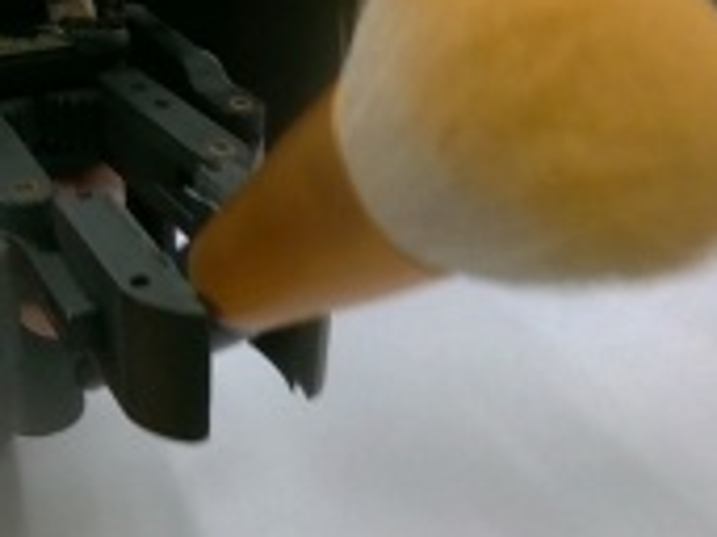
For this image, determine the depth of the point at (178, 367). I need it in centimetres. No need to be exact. The point at (178, 367) sits about 12 centimetres away.
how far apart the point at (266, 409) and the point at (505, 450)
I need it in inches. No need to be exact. My estimate is 4 inches.
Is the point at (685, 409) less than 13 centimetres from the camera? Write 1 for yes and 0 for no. 0
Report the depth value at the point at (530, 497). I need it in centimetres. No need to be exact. I'd estimate 27 centimetres.
